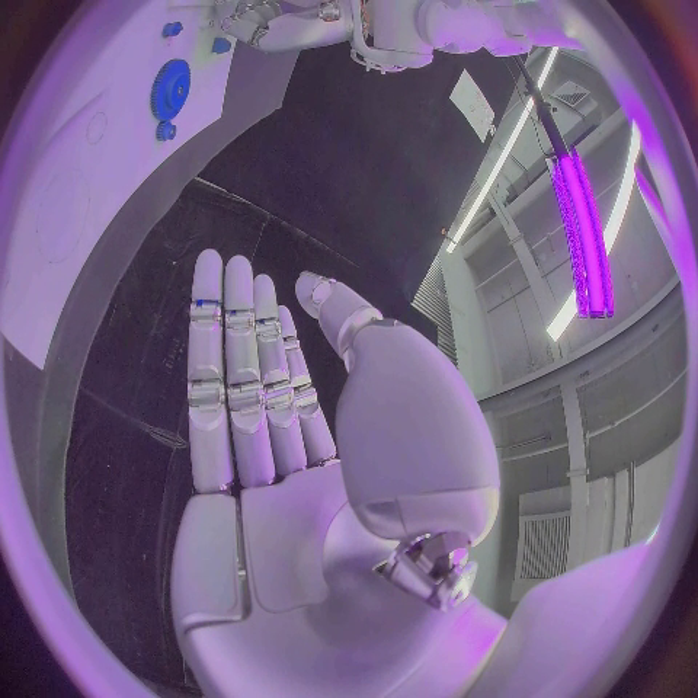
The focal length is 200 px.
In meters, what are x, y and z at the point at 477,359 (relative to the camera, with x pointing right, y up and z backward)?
(1.466, -0.097, -1.805)

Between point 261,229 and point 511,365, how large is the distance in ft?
9.40

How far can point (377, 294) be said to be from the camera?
1.03m

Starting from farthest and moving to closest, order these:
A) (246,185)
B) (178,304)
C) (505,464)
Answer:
(505,464), (246,185), (178,304)

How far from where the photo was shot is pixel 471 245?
2.65 m

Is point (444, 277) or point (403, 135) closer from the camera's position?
point (403, 135)

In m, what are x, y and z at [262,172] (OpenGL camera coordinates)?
(-0.356, 0.640, -0.709)

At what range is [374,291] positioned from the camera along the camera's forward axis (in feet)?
3.36

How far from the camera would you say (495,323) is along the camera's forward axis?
7.459 ft

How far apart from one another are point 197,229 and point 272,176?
384mm

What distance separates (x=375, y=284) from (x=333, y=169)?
523 millimetres

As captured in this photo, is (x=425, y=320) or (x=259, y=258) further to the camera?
(x=425, y=320)

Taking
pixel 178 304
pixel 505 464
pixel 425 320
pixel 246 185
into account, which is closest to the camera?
pixel 178 304

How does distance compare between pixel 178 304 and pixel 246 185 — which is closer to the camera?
pixel 178 304

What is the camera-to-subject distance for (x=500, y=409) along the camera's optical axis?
149.5cm

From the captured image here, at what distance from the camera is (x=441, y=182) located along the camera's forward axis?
2.682 feet

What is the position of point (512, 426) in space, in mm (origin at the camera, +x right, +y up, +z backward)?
(1961, -718, -1663)

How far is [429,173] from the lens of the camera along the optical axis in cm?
78.6

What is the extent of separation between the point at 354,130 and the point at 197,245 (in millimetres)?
776

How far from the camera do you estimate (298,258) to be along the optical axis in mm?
858

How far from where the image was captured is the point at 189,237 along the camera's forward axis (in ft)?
2.06

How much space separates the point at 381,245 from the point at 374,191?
0.23 m

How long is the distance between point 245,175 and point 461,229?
2.44 metres
